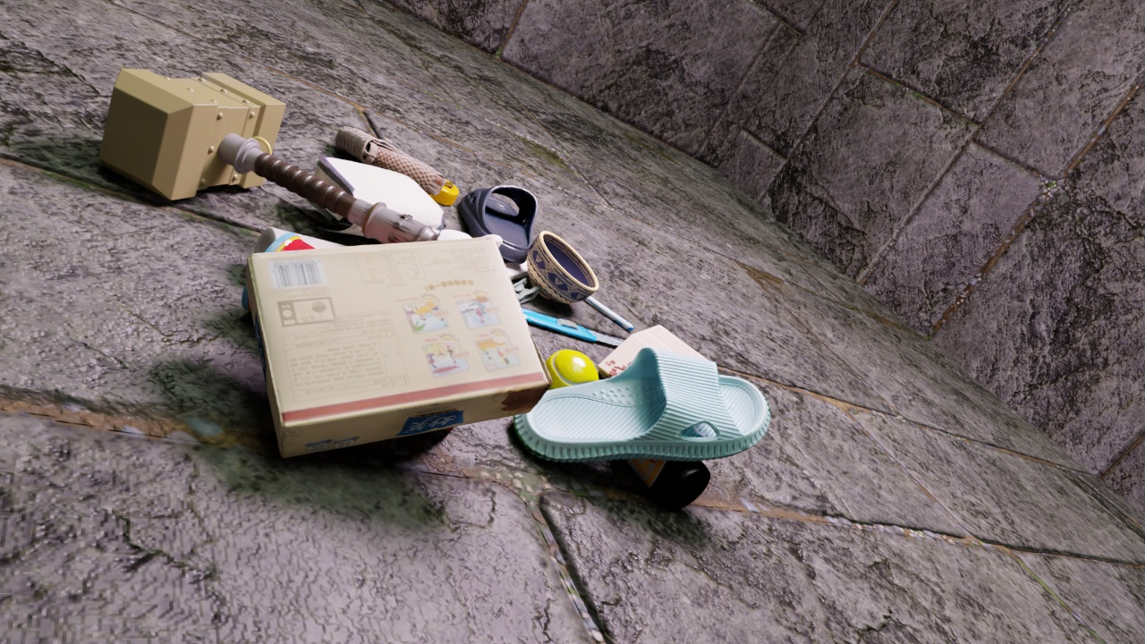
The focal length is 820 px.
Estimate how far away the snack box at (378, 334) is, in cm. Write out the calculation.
Endpoints: (262, 364), (524, 318)
Real size ≈ 21.3 cm
Size in the image = √((524 - 262)² + (364 - 318)²) = 266 px
Distance from the camera = focal length × real size / size in the image = 820 × 21.3 / 266 = 65.7 cm
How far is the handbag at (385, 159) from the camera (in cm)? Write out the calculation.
Endpoints: (336, 133), (444, 185)
Real size ≈ 17.3 cm
Size in the image = √((444 - 336)² + (185 - 133)²) = 120 px
Distance from the camera = focal length × real size / size in the image = 820 × 17.3 / 120 = 118.2 cm
